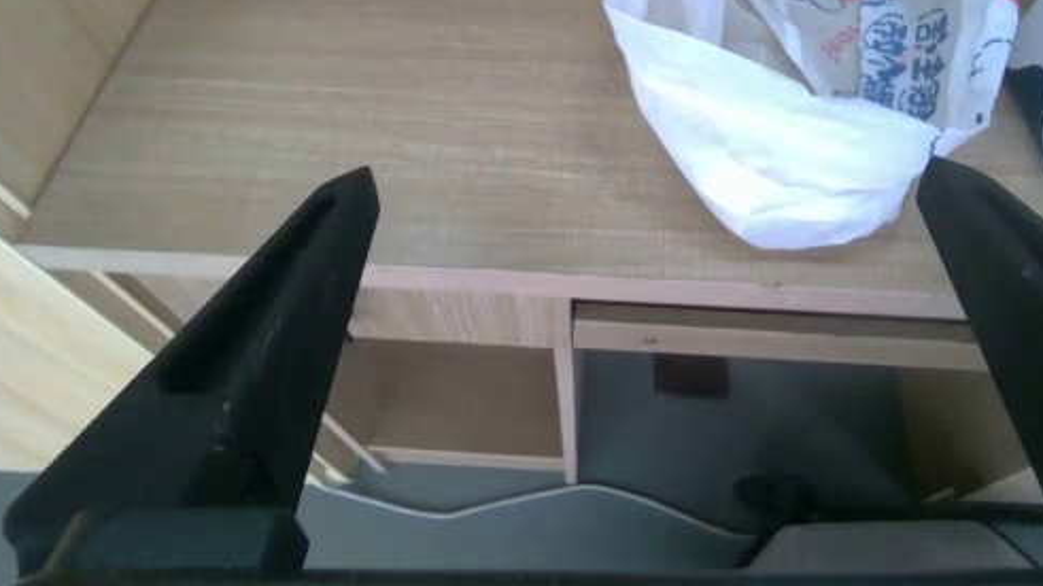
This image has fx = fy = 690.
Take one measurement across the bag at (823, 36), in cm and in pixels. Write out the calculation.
True size ~ 22.8 cm
Edge pixels: (614, 36), (1014, 36)
Size in pixels = 1014 - 614 = 400 px
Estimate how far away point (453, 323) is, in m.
0.482
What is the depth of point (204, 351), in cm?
8.7
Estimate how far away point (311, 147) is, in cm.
42.3
